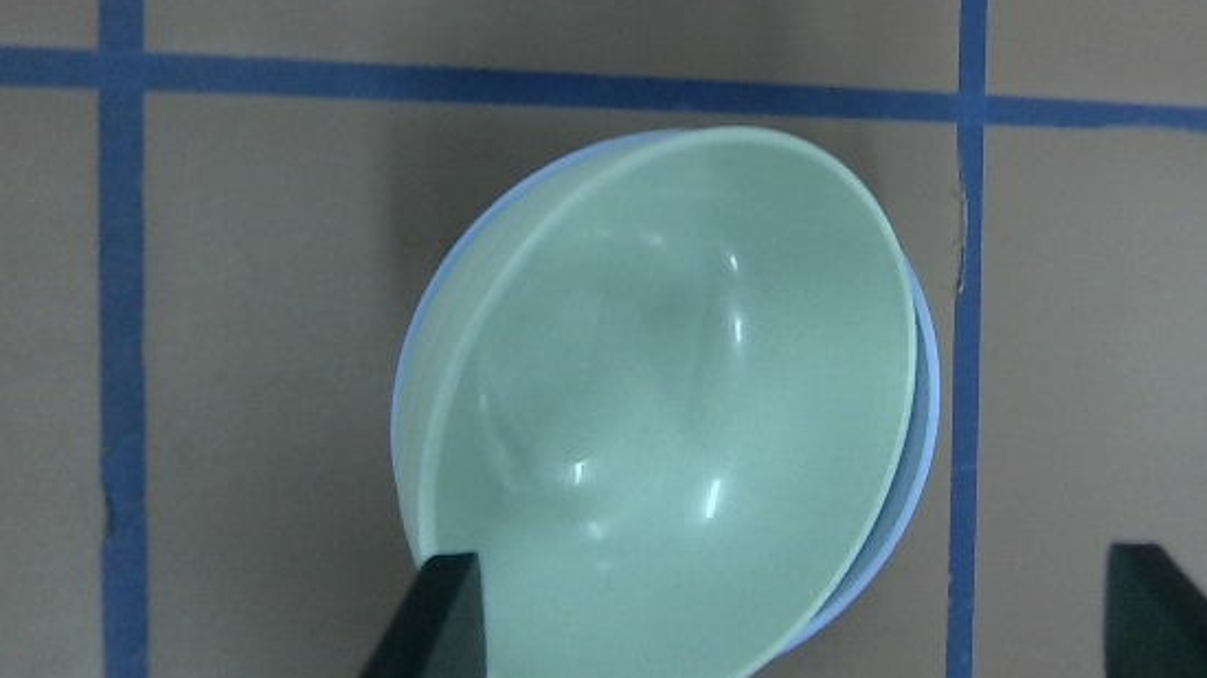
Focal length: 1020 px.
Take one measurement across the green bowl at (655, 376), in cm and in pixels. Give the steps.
True size ≈ 13.4 cm
Opposite edges: (416, 558), (907, 280)
Size in the image = √((907 − 416)² + (558 − 280)²) = 564 px
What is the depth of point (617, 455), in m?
0.288
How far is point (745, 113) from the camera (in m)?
0.304
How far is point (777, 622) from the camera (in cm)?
25.7
